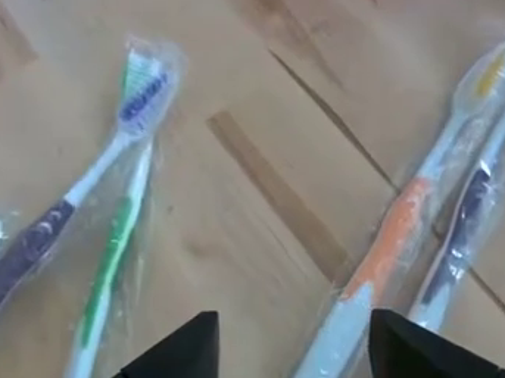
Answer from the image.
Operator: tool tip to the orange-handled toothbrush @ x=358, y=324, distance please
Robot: Approximately 6.5 cm
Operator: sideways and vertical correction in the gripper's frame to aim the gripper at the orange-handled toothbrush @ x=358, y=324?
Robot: 2.4 cm right, 2.6 cm down
